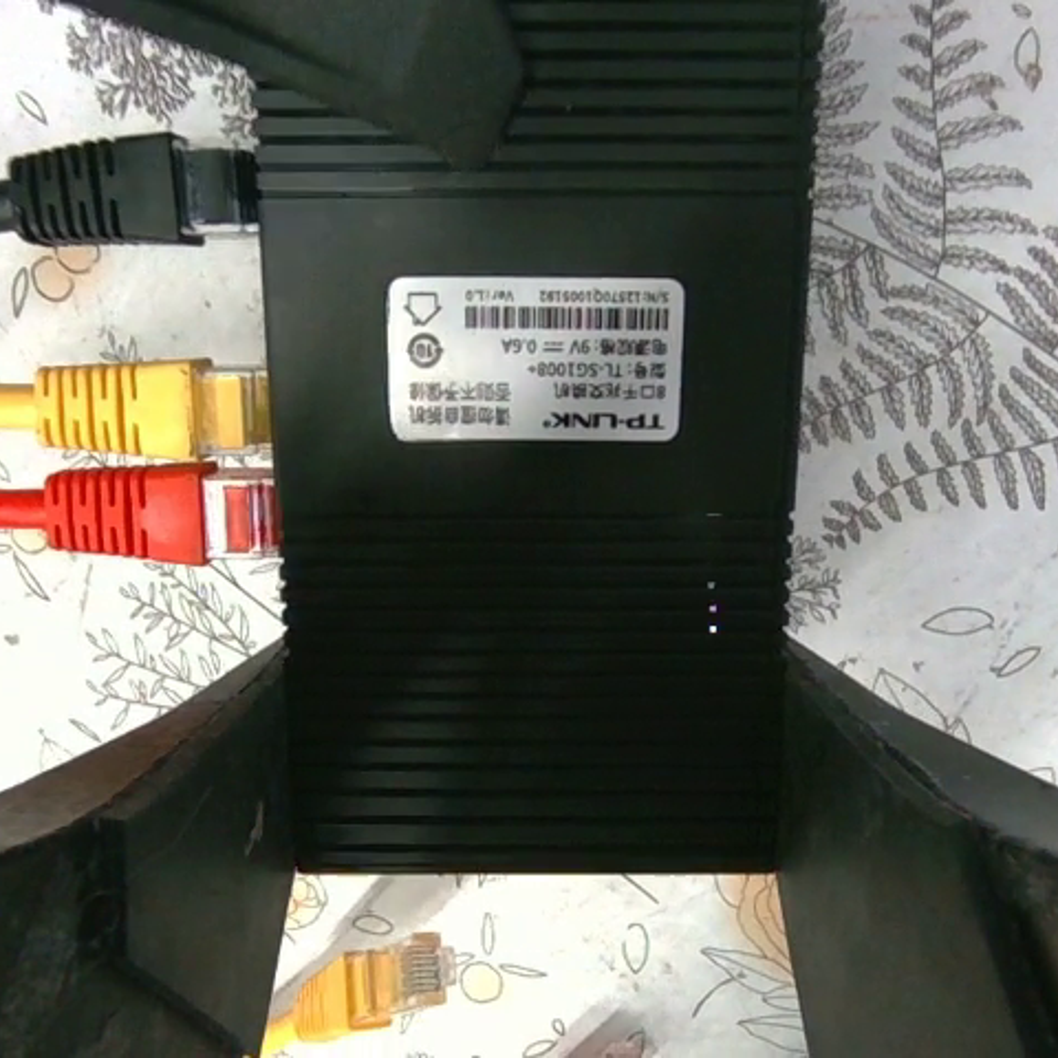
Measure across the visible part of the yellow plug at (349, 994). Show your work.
Real size ≈ 3.5 cm
Opposite edges: (288, 1012), (451, 966)
Apparent size = √((451 − 288)² + (1012 − 966)²) = 169 px
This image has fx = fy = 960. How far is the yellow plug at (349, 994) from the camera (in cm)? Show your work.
Distance from the camera = focal length × real size ÷ apparent size = 960 × 3.5 ÷ 169 = 19.9 cm
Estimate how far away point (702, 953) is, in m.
0.192
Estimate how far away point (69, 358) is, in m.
0.189
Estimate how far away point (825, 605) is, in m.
0.179
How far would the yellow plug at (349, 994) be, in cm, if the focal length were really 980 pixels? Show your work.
Distance from the camera = focal length × real size ÷ apparent size = 980 × 3.5 ÷ 169 = 20.3 cm
